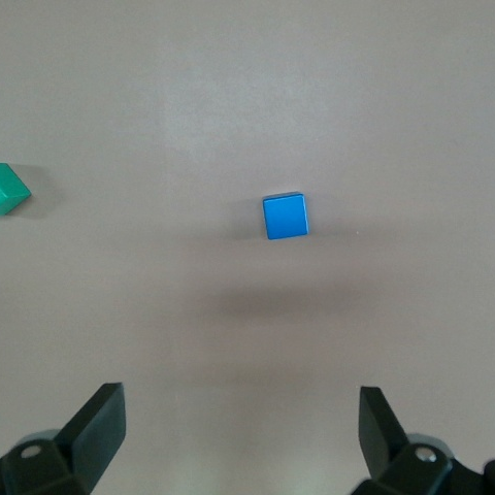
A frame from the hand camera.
Input: Along the gripper's pointing direction, would the blue cube at x=286, y=216 lie beyond a 500 mm advance? True or false?
Output: false
Input: Are the gripper and the blue cube at x=286, y=216 aligned to within 40 mm? True or false?
Output: false
